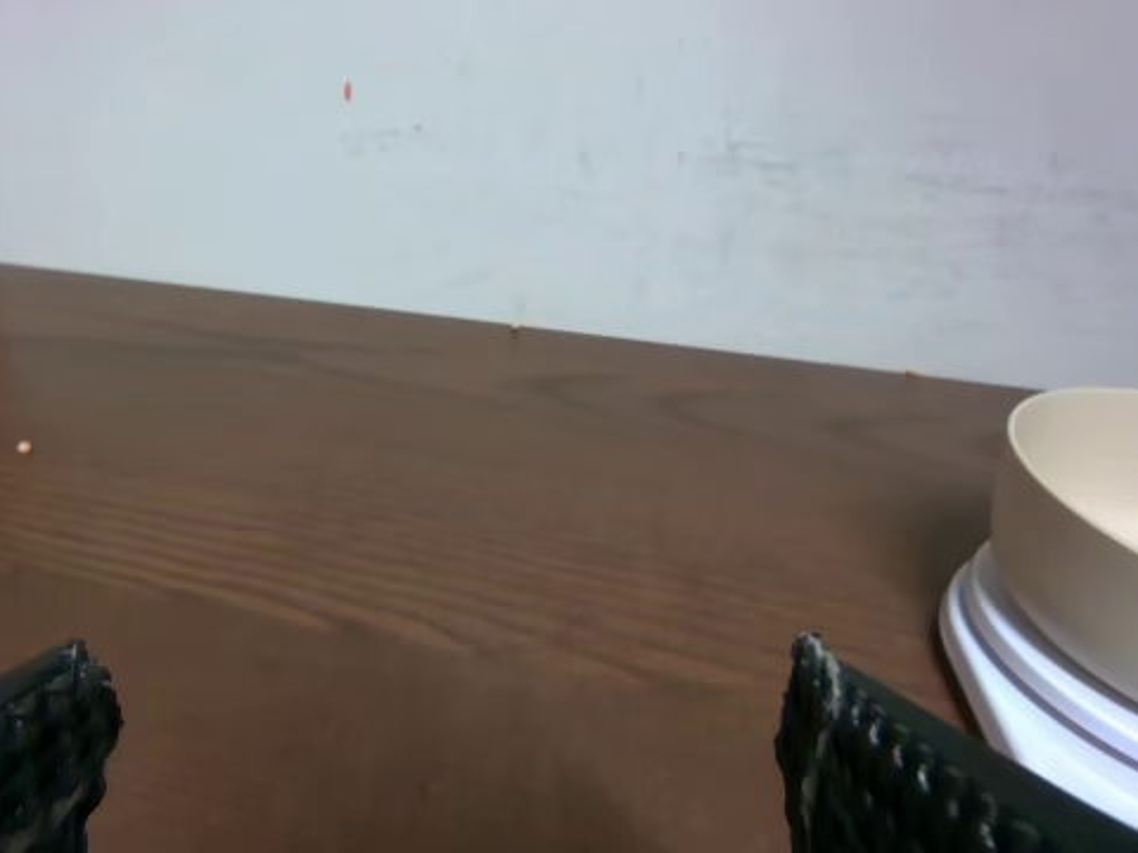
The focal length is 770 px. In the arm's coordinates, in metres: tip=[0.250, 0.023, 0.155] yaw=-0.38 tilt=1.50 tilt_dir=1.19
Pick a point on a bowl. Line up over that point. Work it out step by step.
Bowl: at (1101, 494)
Where the gripper would land: below the image
Offset right in the image ≈ 0.293 m
Offset up in the image ≈ 0.213 m
Image right, in the arm's axes = (cos(yaw), sin(yaw)) = (cos(-0.38), sin(-0.38)) = (0.929, -0.371)
Image up, in the arm's axes = (-sin(yaw), cos(yaw)) = (0.371, 0.929)
Move = offset right × image right + offset up × image up = 0.293 × (0.929, -0.371) + 0.213 × (0.371, 0.929) = (0.351, 0.089) m
Target = tip + move = (0.250, 0.023) + (0.351, 0.089) = (0.601, 0.112) m
Length of the move = √(0.351² + 0.089²) = 0.362 m
Lined up to begin with (within 0.02 m)? 0.362 ≥ 0.02, so no
